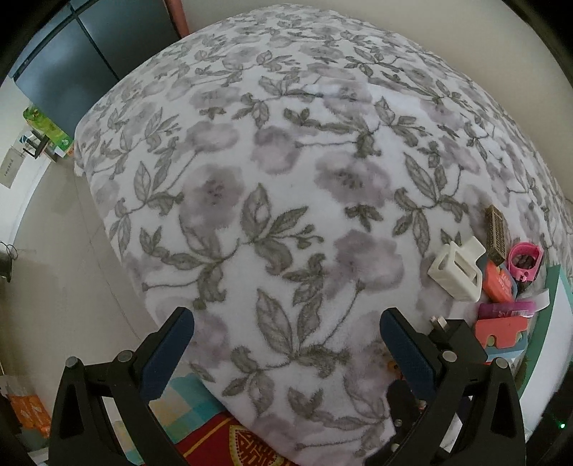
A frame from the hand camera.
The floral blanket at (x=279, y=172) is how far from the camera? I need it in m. ~0.195 metres
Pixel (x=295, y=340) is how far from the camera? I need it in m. ~0.161 metres
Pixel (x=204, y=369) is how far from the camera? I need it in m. ~0.156 metres
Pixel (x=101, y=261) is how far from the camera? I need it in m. ~0.699 metres
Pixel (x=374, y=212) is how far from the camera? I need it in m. ~0.182 metres
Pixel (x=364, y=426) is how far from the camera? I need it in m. ~0.136 metres
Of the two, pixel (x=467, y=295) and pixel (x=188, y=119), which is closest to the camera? pixel (x=467, y=295)
